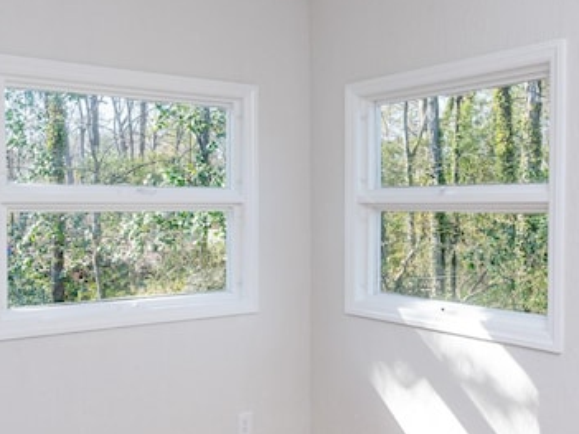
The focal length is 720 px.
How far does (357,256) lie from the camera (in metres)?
3.44

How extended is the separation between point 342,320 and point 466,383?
837mm

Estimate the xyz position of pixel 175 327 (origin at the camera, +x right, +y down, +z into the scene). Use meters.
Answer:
(-0.51, 0.50, 3.33)

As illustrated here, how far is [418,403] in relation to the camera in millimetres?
3070

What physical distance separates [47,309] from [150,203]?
62 cm

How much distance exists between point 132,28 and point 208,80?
1.31 ft

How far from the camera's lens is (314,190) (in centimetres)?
370

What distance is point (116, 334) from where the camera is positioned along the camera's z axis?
125 inches

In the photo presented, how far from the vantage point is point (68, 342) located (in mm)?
3066

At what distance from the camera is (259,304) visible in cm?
358

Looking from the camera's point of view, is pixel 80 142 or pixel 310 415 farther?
pixel 310 415

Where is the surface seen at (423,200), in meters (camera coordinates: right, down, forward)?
(0.58, -0.07, 3.11)

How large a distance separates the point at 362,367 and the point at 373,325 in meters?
0.22

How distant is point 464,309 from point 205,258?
1.28 m

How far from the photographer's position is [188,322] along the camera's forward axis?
3.37m

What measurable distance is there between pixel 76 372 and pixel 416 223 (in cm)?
158

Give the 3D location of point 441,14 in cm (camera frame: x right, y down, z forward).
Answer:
(62, -83, 291)

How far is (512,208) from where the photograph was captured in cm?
271

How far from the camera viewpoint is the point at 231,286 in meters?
3.59

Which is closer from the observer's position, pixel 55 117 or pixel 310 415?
pixel 55 117
